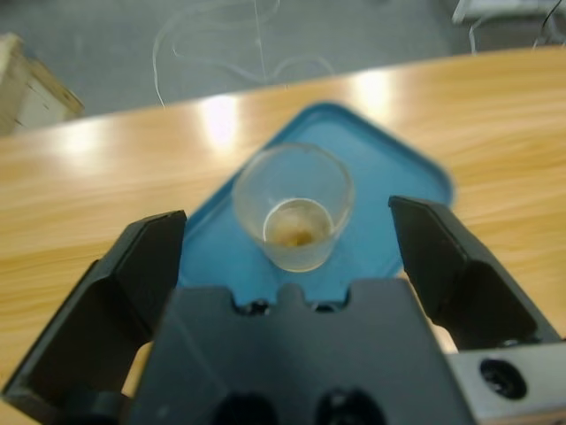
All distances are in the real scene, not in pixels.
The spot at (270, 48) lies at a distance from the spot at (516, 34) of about 50 in.
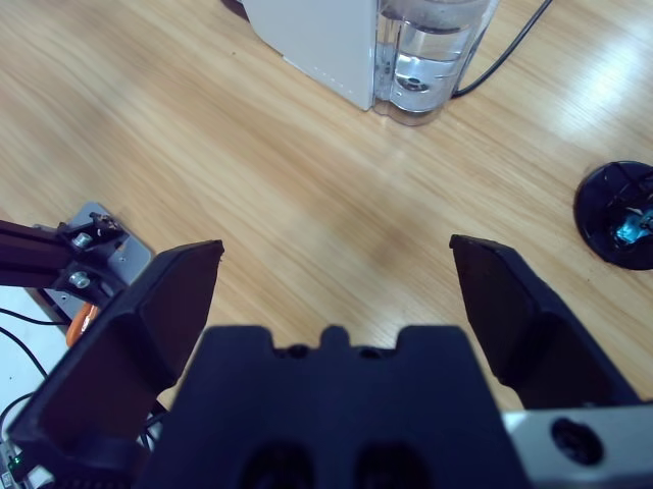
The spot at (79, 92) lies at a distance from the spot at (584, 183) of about 24 in.
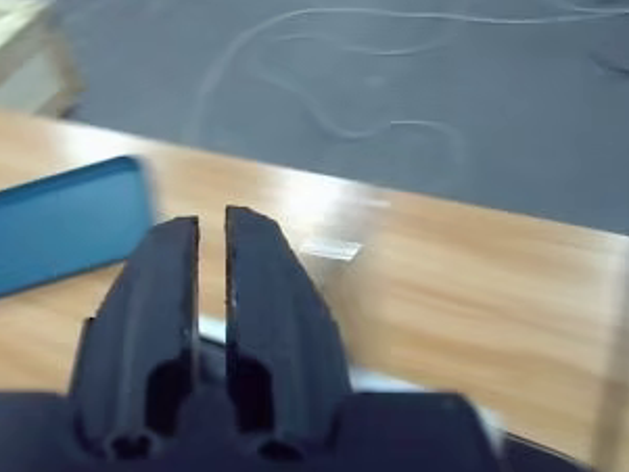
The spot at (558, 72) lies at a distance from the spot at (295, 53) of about 32 in.
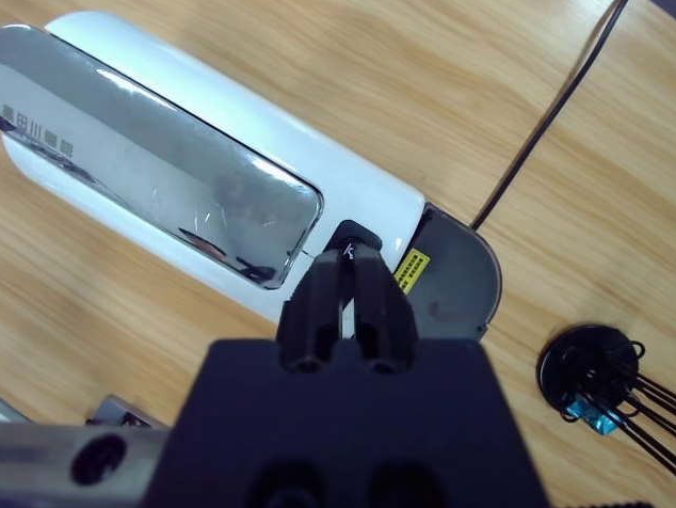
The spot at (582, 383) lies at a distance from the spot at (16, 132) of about 19 in.
